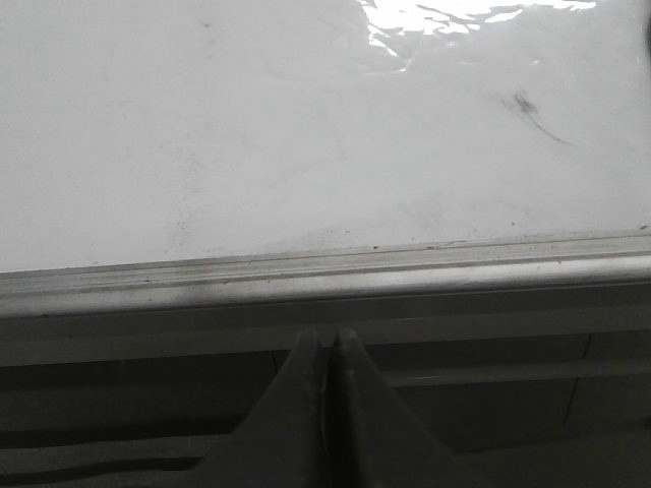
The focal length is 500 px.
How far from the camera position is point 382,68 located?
0.684ft

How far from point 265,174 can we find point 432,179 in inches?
2.69

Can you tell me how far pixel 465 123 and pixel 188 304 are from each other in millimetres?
131

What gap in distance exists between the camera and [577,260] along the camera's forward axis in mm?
189

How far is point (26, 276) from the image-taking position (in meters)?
0.209

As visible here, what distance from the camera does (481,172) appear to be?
7.92 inches

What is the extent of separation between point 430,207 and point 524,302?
50 millimetres

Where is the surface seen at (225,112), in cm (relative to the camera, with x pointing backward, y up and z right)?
(-21.1, 4.7, -4.2)

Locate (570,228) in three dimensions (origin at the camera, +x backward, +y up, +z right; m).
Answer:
(-0.196, -0.002, 0.095)

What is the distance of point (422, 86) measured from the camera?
20.7 centimetres

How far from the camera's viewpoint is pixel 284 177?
0.679ft

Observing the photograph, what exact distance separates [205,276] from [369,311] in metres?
0.066

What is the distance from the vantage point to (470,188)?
0.659 ft

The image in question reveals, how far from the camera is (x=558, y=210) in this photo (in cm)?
19.8

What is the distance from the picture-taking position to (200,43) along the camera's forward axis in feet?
0.703

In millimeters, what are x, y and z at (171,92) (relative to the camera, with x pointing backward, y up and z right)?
(-214, 56, -65)

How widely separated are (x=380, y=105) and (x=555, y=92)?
0.070m

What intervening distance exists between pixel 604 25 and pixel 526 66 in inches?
1.38
